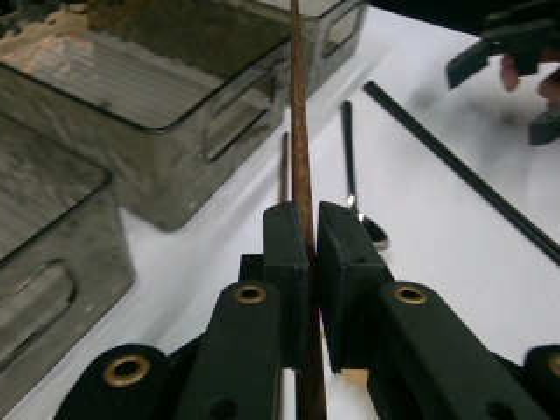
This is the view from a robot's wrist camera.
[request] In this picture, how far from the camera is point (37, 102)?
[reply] 0.200 m
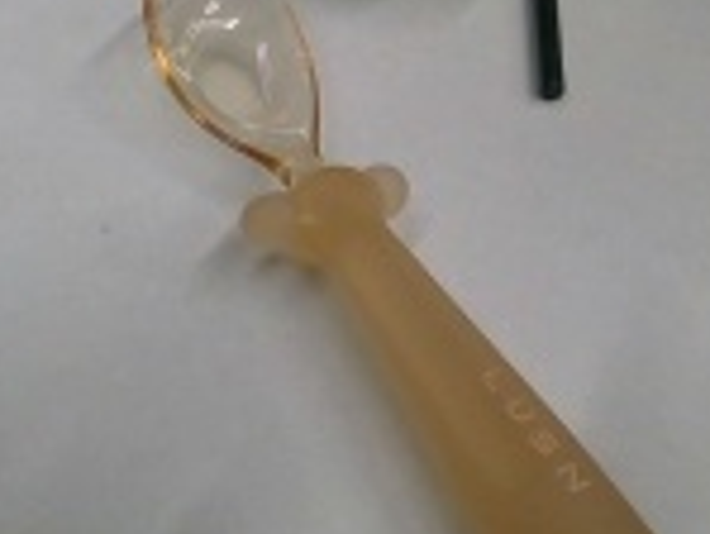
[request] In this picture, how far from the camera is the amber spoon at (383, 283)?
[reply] 0.144 m
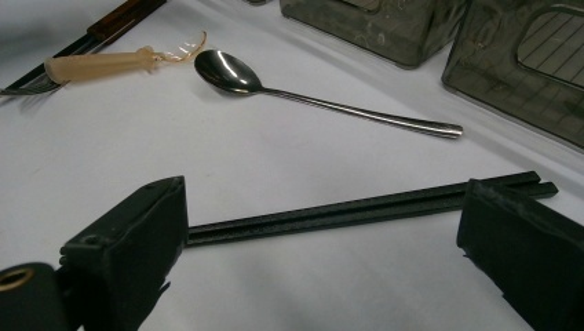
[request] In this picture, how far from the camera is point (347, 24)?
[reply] 0.230 m
